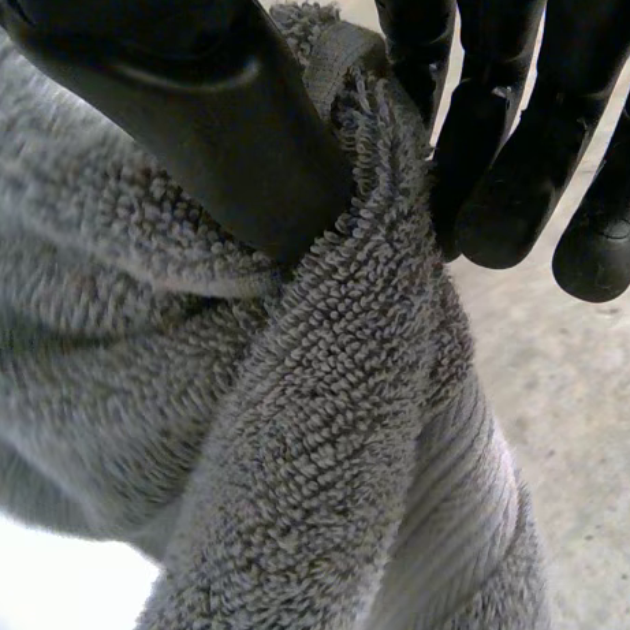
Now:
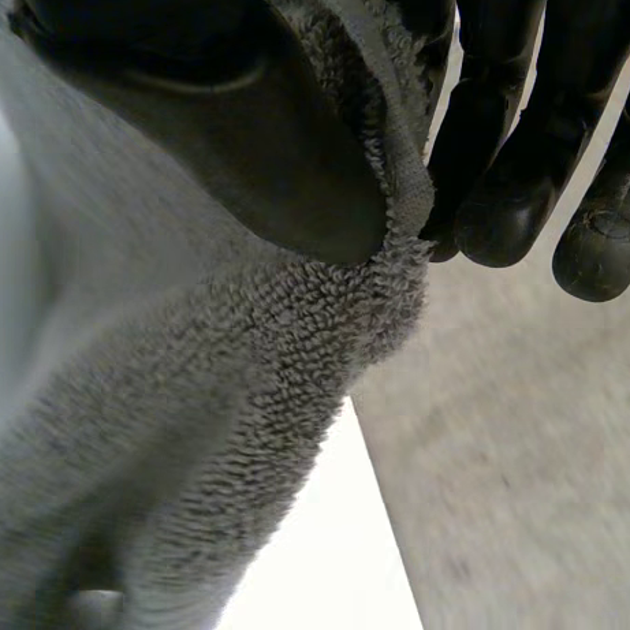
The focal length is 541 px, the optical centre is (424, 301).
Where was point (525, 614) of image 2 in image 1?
out of view
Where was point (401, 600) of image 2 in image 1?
out of view
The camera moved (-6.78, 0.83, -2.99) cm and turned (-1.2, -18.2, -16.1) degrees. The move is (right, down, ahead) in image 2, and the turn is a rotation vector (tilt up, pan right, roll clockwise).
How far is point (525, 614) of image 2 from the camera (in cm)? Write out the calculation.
In image 1: out of view, so can't triangulate
Estimated depth ≈ 62.6 cm
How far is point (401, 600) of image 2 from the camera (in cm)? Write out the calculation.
In image 1: out of view, so can't triangulate
Estimated depth ≈ 65.0 cm
